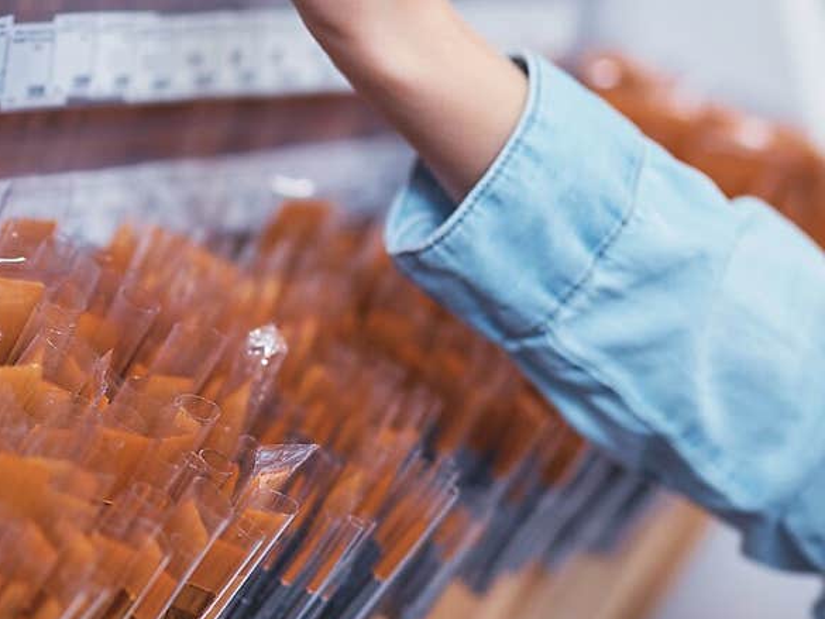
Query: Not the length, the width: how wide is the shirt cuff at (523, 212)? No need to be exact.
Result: For the shirt cuff at (523, 212), the width is 10 centimetres.
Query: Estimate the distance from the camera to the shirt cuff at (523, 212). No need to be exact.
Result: The camera is separated from the shirt cuff at (523, 212) by 113 centimetres.
